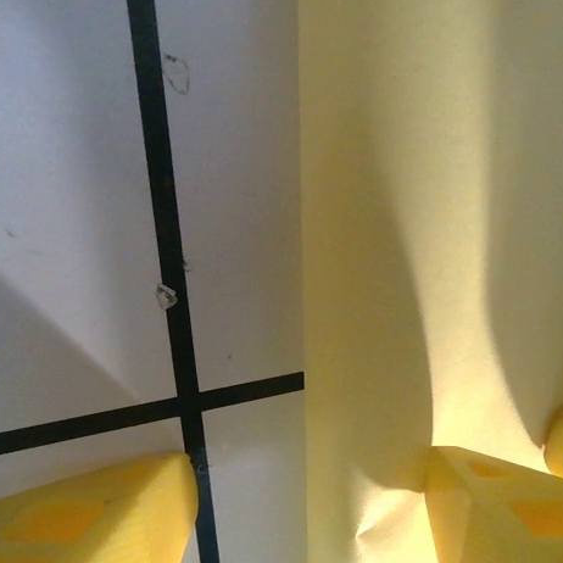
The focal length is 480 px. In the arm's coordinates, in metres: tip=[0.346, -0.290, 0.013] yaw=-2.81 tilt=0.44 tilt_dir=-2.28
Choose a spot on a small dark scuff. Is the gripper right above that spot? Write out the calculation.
Small dark scuff: at (174, 67)
Going straight down, the gripper lands at: (293, 453)
Gap right in the image ≈ -0.019 m
Gap up in the image ≈ 0.071 m
Image right, in the arm's axes = (cos(yaw), sin(yaw)) = (cos(-2.81), sin(-2.81)) = (-0.946, -0.326)
Image up, in the arm's axes = (-sin(yaw), cos(yaw)) = (0.326, -0.946)
Move = gap right × image right + gap up × image up = -0.019 × (-0.946, -0.326) + 0.071 × (0.326, -0.946) = (0.041, -0.061) m
New position = tip + move = (0.346, -0.290) + (0.041, -0.061) = (0.387, -0.351) m
Distance to move = √(0.041² + (-0.061)²) = 0.073 m
Lined up (within 0.02 m)? 0.073 ≥ 0.02, so no
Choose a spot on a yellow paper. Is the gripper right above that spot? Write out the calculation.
Yellow paper: at (475, 126)
Going straight down, the gripper lands at: (293, 453)
Gap right in the image ≈ 0.038 m
Gap up in the image ≈ 0.064 m
Image right, in the arm's axes = (cos(yaw), sin(yaw)) = (cos(-2.81), sin(-2.81)) = (-0.946, -0.326)
Image up, in the arm's axes = (-sin(yaw), cos(yaw)) = (0.326, -0.946)
Move = gap right × image right + gap up × image up = 0.038 × (-0.946, -0.326) + 0.064 × (0.326, -0.946) = (-0.015, -0.073) m
New position = tip + move = (0.346, -0.290) + (-0.015, -0.073) = (0.331, -0.363) m
Distance to move = √((-0.015)² + (-0.073)²) = 0.075 m
Lined up (within 0.02 m)? 0.075 ≥ 0.02, so no
